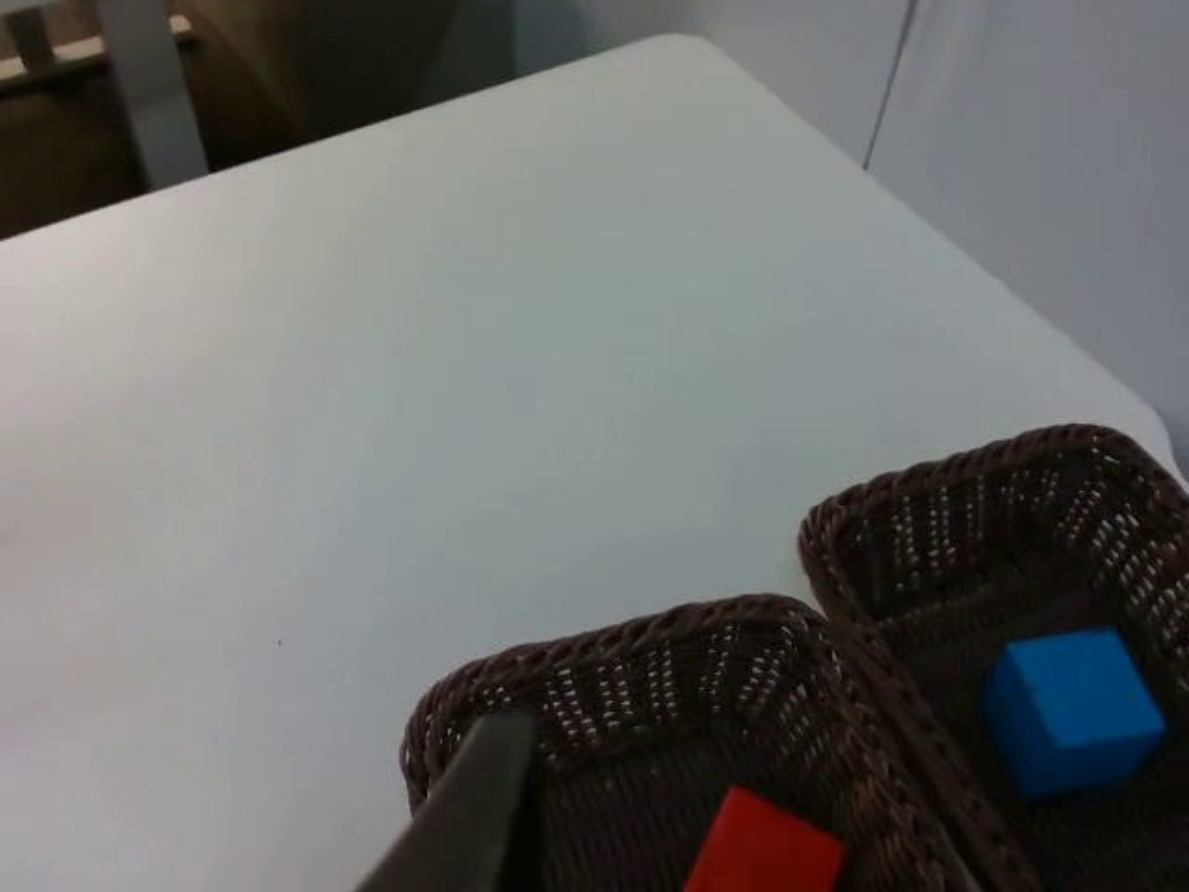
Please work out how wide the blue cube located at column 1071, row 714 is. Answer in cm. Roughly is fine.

About 7 centimeters.

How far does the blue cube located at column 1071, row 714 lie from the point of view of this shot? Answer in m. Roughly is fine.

About 0.47 meters.

